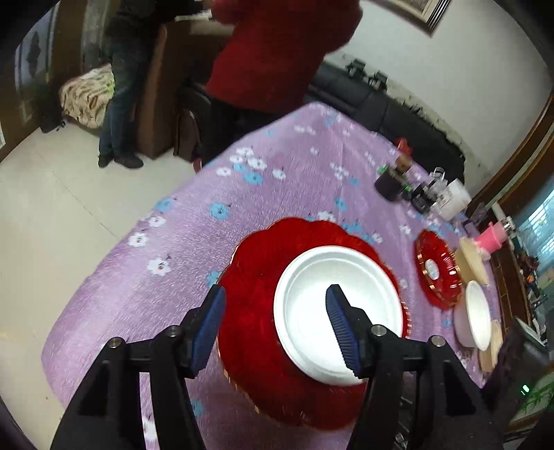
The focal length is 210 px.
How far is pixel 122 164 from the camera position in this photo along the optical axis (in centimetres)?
109.4

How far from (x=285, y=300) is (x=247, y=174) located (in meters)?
0.178

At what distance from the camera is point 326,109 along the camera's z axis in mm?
580

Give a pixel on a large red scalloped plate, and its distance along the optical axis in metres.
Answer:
(253,311), 0.170 metres

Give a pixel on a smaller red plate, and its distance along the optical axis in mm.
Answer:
(438, 270), 333 mm

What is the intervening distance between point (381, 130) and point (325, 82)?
49.0 centimetres

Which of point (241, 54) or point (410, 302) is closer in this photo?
point (410, 302)

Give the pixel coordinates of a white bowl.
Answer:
(476, 318)

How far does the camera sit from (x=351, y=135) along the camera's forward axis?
53.2 cm

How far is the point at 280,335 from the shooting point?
143 millimetres

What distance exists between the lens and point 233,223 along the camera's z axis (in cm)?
22.7

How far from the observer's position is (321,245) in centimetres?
21.4

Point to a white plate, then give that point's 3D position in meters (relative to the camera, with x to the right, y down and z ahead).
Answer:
(311, 297), at (0.032, 0.058, 0.184)

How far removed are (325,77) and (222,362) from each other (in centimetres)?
152.2

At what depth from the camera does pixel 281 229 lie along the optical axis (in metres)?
0.201

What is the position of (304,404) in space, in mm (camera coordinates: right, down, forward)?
(26, 153, 143)

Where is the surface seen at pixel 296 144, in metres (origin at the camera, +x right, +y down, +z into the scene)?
(0.038, -0.165, 0.370)

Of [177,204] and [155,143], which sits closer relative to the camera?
[177,204]

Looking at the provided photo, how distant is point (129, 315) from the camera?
5.42 inches

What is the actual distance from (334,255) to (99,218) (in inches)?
49.01

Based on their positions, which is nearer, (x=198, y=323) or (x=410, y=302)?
(x=198, y=323)
